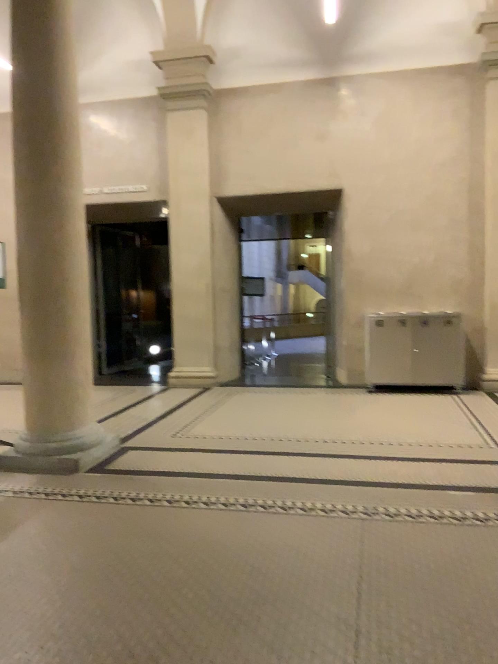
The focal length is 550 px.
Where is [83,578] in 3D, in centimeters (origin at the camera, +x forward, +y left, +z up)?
(260, 78, -119)

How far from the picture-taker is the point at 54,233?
14.0 ft

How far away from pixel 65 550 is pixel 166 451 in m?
1.77

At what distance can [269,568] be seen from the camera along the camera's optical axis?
2672 millimetres

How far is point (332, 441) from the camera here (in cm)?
479

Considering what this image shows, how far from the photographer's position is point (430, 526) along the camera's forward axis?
10.1 ft

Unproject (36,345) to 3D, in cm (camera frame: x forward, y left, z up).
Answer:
(437, 167, -16)

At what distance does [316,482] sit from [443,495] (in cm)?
84

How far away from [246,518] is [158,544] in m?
0.57

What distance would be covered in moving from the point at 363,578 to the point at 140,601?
1.01 meters

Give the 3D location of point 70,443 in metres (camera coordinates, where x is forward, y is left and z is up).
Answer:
(4.45, 1.43, -0.96)

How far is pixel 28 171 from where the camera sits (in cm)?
430

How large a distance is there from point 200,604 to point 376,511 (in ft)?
4.50

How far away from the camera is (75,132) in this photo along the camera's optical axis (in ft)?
14.1

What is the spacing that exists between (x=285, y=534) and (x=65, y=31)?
13.0ft

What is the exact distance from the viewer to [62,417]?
4.35m

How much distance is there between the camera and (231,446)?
188 inches

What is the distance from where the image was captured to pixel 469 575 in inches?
100
